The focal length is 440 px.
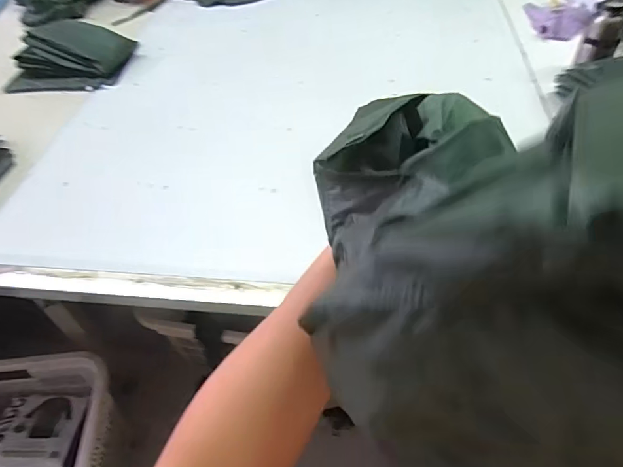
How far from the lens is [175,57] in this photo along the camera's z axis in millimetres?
1389

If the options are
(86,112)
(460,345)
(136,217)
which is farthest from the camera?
(86,112)

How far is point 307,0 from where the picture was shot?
1557 millimetres

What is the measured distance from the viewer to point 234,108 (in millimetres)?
1207

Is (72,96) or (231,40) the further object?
(231,40)

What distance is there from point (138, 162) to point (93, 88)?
0.381 m

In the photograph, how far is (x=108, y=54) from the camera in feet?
4.295

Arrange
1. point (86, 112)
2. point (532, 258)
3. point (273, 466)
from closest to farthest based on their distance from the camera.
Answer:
1. point (532, 258)
2. point (273, 466)
3. point (86, 112)

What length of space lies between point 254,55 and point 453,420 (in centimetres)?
133.2

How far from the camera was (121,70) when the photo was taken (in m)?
1.334

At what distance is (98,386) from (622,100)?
147.9cm

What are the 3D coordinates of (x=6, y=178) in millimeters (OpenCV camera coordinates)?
(-717, -130, 995)

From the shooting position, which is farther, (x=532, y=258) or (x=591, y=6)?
(x=591, y=6)

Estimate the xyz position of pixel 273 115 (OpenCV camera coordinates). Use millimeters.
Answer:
(-107, -323, 1213)

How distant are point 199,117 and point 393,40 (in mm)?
616

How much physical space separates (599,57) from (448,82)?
33.7 cm

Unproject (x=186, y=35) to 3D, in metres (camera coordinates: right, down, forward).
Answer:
(-0.428, -0.668, 1.483)

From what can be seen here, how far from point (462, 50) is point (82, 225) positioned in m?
1.091

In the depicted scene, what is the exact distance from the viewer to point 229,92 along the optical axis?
4.085 feet

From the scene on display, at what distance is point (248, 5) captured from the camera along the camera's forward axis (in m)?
1.584

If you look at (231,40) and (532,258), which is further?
(231,40)

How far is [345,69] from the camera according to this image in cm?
127.0

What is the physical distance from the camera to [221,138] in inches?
45.33
